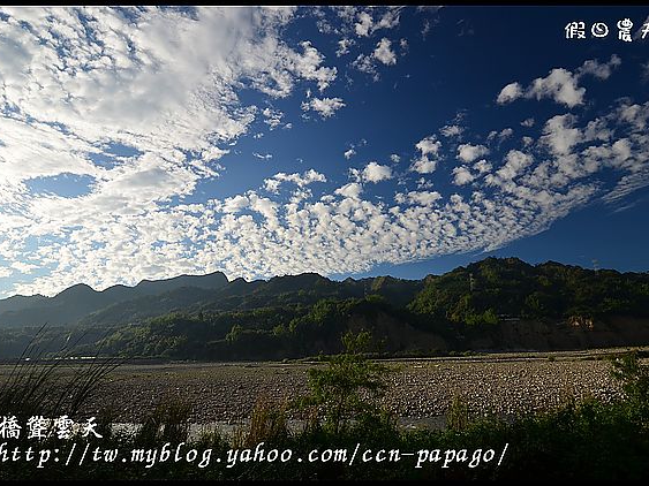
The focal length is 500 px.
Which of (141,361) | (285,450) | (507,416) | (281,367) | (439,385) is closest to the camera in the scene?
(285,450)

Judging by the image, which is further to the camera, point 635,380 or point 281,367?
point 281,367

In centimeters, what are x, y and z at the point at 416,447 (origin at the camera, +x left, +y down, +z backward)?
(-142, 317, -765)

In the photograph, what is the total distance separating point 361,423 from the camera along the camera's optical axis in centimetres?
897

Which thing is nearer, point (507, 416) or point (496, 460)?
point (496, 460)

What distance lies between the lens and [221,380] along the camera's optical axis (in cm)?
3458

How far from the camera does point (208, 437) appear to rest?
9212 millimetres

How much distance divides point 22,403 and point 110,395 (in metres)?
19.2

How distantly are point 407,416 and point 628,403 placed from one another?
9276 mm

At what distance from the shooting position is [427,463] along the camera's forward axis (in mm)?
6725

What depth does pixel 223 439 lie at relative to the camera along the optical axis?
10.0 meters

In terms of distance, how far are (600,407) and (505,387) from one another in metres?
16.8

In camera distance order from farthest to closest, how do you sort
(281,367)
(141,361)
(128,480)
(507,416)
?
1. (141,361)
2. (281,367)
3. (507,416)
4. (128,480)

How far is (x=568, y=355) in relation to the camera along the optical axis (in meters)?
58.7

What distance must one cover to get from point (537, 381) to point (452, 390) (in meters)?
6.44

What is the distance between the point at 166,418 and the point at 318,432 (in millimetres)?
3028

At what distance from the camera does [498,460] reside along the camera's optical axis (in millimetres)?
6429

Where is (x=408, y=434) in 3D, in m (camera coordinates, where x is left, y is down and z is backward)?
(-1.50, 3.42, -8.81)

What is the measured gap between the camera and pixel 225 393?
26.5m

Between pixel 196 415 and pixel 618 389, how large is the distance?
16582 millimetres

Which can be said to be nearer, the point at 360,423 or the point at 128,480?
the point at 128,480

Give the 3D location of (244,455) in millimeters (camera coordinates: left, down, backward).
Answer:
(1260, 3381, -7892)

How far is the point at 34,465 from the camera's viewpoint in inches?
269
